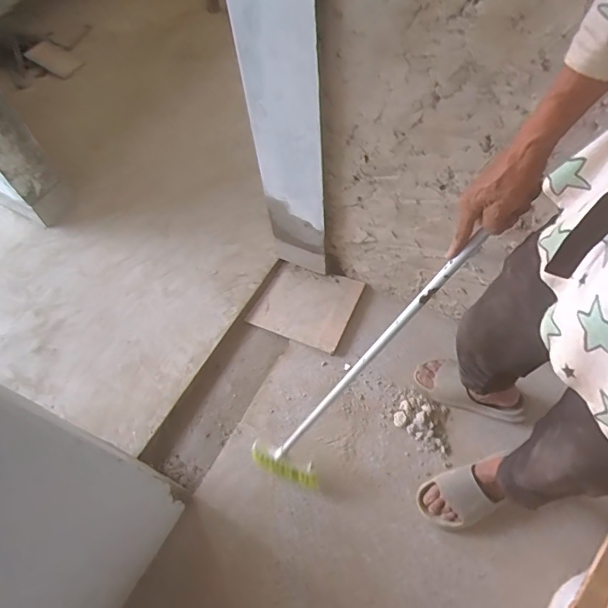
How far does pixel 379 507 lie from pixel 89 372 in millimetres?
835

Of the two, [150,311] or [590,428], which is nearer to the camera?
[590,428]

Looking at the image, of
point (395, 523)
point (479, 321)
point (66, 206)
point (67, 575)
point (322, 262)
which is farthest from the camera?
point (66, 206)

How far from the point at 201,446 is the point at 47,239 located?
90.2 cm

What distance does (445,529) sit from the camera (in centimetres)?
96.2

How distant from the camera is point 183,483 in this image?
3.461ft

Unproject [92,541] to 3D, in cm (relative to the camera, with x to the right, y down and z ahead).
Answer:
(-37.2, 41.7, 75.8)

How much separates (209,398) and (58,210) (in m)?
0.836

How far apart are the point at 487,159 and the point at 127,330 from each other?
1.027 m

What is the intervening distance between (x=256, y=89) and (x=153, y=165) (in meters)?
0.774

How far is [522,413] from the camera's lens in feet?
3.390

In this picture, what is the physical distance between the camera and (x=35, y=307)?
1.287m

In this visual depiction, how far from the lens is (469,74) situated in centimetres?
67.0

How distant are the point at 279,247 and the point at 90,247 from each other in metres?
0.635

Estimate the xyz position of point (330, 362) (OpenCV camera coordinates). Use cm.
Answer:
(7.3, 16.1, 119.0)

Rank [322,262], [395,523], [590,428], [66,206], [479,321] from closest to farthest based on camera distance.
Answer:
[590,428]
[479,321]
[395,523]
[322,262]
[66,206]

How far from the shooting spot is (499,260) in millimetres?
933

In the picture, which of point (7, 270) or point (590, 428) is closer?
point (590, 428)

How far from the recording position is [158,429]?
1102 mm

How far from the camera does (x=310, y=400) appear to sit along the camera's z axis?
3.756 feet

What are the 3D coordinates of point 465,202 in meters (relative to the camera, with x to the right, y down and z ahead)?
(0.196, -0.123, 0.524)

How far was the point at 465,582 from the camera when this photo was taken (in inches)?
35.66

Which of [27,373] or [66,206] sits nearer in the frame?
[27,373]
